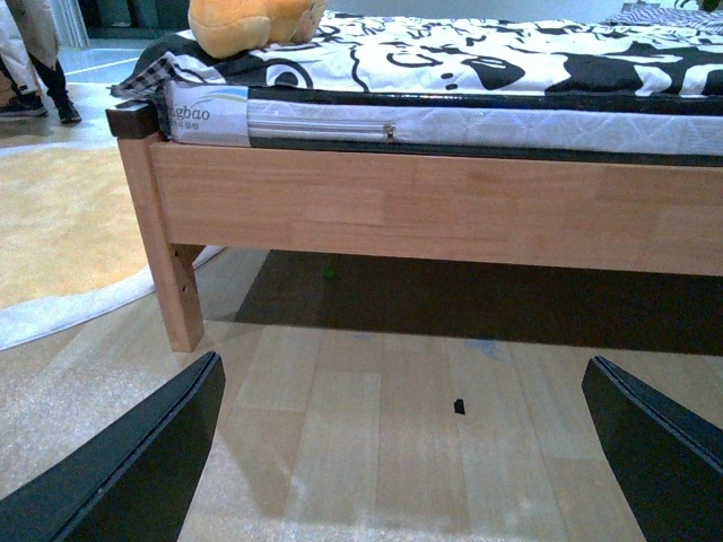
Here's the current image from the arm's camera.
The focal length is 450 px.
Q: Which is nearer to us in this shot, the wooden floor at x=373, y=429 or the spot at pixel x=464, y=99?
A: spot at pixel x=464, y=99
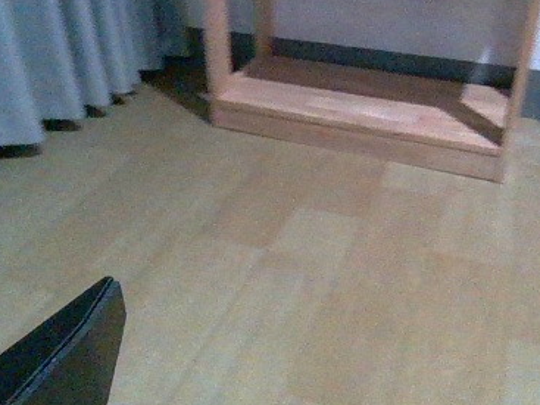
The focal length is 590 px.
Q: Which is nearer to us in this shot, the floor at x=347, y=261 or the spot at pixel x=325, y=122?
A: floor at x=347, y=261
